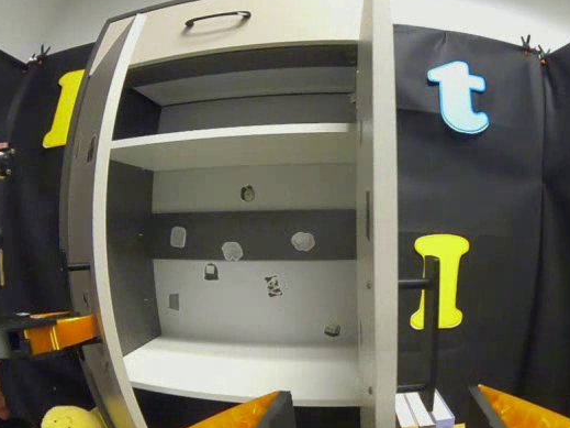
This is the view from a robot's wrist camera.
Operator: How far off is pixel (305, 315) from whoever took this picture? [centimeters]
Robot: Roughly 76.4 centimeters from the viewpoint.
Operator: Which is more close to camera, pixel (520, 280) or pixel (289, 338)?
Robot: Pixel (289, 338) is closest.
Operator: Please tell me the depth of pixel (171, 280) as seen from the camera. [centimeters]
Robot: Around 80.5 centimeters.
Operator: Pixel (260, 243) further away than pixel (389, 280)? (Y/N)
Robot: Y
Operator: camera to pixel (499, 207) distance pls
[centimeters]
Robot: It's 90.0 centimeters away.
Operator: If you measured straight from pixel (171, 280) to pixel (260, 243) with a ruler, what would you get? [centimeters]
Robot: 24.4 centimeters
